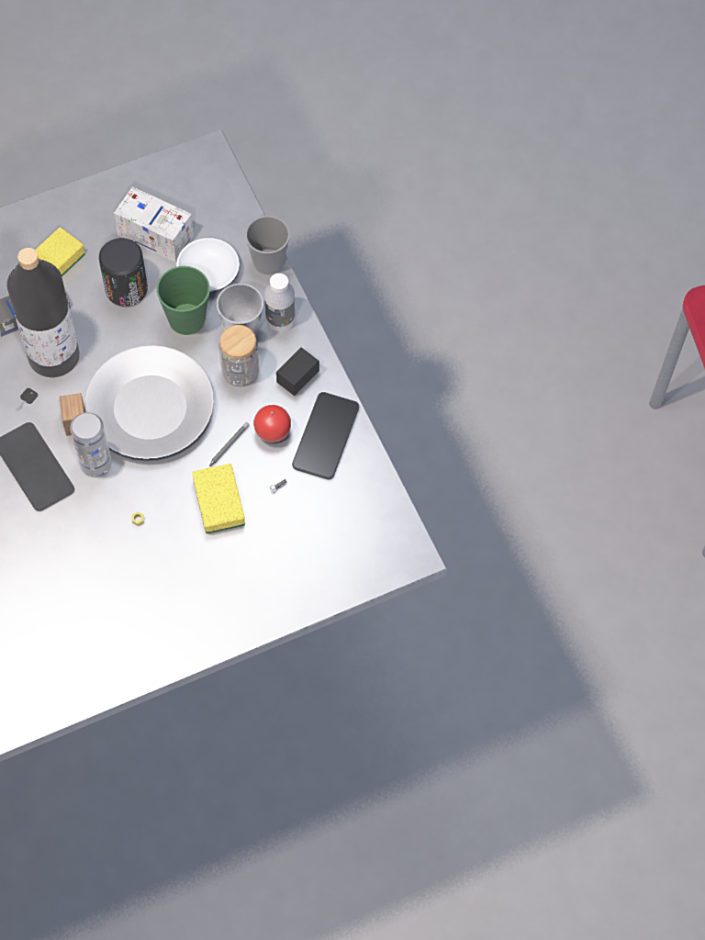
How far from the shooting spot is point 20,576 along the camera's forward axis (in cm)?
291.8

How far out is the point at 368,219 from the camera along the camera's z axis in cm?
435.0

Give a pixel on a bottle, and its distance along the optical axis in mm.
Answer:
(279, 303), 3044 mm

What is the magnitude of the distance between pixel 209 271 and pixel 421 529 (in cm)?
60.7

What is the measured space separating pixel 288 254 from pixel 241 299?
1229mm

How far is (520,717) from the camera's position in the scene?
3.81m

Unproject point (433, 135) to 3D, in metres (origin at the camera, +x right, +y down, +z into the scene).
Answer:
(0.199, -0.821, 4.461)

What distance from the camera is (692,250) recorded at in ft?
14.20

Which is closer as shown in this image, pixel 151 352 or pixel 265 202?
pixel 151 352

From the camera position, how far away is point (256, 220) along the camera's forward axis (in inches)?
122.86

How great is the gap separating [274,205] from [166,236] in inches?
50.13

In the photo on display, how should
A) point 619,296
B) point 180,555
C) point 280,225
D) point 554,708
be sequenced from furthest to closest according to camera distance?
point 619,296 > point 554,708 > point 280,225 > point 180,555

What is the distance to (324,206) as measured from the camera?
14.321 ft

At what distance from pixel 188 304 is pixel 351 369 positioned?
1.07m

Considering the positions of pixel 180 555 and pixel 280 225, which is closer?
pixel 180 555

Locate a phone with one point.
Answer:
(325, 435)

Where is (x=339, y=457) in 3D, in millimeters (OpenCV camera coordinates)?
(-22, -21, 3011)

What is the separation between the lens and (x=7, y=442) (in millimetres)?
3012

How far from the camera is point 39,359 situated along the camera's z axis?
3024 millimetres
